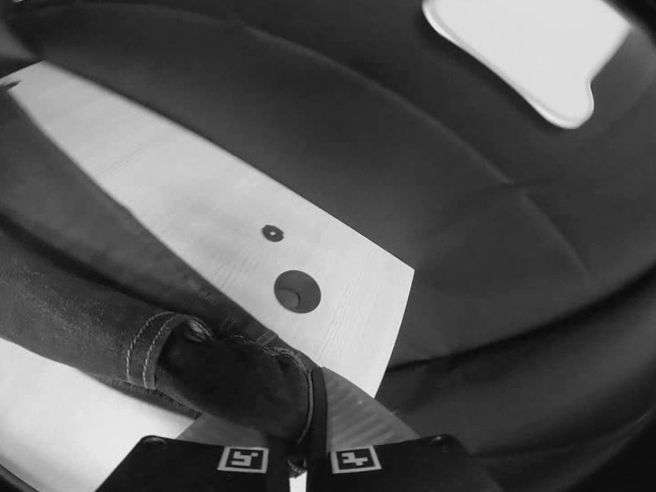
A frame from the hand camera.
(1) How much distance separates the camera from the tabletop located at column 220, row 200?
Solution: 42.2 centimetres.
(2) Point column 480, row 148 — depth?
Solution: 28.2 centimetres.
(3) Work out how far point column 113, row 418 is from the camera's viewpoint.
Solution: 18.4 centimetres.
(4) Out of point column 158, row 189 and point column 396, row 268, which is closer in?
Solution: Point column 158, row 189.
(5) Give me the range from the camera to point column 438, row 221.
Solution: 40.6 centimetres.
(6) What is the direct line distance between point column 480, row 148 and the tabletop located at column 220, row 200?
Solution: 37.5 centimetres.
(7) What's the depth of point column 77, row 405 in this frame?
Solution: 16.8 centimetres.
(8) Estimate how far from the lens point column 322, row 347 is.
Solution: 37.3 centimetres.
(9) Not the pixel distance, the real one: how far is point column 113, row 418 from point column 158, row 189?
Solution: 36.0 centimetres.
